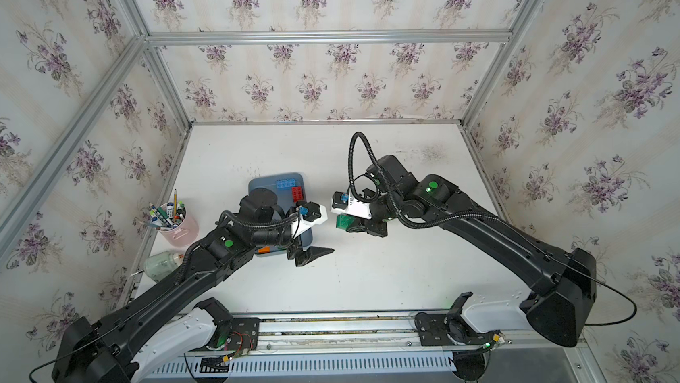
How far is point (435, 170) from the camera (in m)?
1.107
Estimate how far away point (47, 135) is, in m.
0.641
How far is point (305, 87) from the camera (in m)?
1.168
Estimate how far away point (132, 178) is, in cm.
93.3
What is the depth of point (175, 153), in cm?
118.6
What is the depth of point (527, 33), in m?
0.940
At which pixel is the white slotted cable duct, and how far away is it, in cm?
(204, 365), 72.8 cm
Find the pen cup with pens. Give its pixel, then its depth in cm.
(175, 224), 82.1 cm
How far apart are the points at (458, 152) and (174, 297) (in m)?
1.063
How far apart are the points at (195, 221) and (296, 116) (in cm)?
57.3
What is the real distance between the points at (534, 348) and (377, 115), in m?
0.893
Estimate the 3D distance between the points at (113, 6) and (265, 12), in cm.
43.0
